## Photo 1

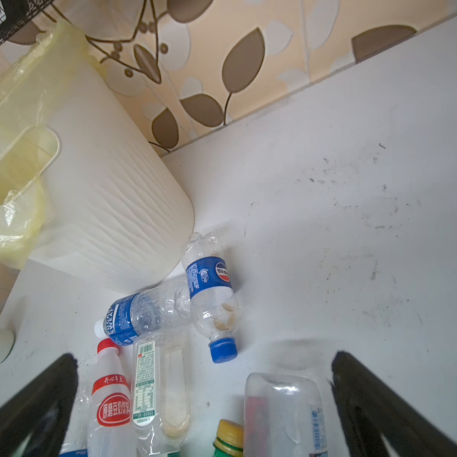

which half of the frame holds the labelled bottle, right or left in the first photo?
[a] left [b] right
[a]
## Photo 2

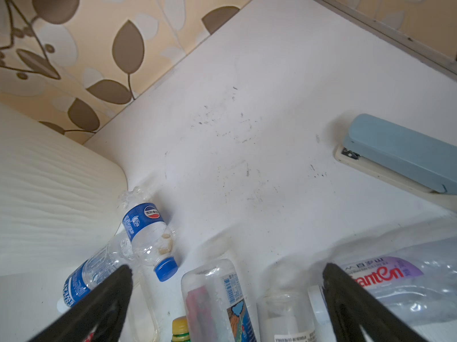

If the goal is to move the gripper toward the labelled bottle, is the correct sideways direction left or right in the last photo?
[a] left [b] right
[b]
